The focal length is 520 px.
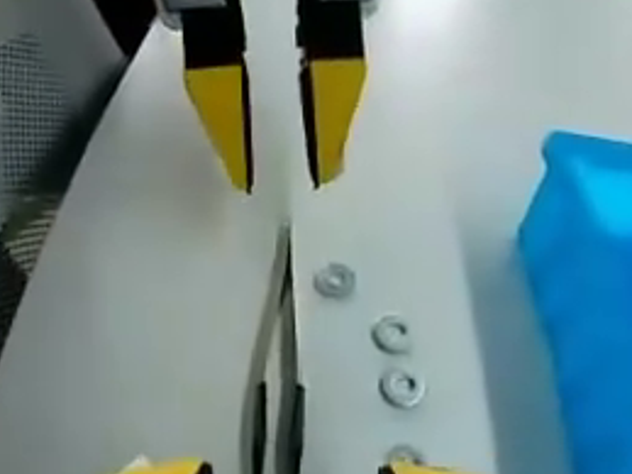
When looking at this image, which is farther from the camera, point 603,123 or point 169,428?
point 603,123

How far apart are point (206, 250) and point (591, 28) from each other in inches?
16.90

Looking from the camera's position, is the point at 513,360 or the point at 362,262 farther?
the point at 362,262

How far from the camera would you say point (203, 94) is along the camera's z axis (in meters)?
0.169

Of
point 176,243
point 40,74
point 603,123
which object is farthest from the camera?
point 603,123

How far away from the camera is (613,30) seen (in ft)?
1.400

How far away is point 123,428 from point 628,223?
0.757 ft

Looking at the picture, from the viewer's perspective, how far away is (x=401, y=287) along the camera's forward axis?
198 mm

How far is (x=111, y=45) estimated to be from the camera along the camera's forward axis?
0.286 meters

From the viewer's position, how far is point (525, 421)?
163mm

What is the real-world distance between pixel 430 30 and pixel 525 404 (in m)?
0.281

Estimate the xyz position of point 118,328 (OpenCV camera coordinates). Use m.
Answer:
(-0.070, 0.033, 0.173)

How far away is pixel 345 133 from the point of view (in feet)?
0.589

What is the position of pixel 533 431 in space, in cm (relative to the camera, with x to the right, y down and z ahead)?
(7.6, 6.8, 16.1)

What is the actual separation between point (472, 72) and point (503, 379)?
21.7cm

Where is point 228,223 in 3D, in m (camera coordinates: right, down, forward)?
(-0.036, -0.006, 0.211)

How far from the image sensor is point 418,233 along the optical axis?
0.713 feet

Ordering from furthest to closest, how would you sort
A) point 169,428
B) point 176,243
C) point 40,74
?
point 40,74
point 176,243
point 169,428

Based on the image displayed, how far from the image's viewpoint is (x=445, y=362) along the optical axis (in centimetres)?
17.8

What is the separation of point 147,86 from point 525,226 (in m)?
0.211

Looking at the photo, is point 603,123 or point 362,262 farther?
point 603,123

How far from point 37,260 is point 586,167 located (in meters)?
0.229

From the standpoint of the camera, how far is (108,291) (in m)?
0.182
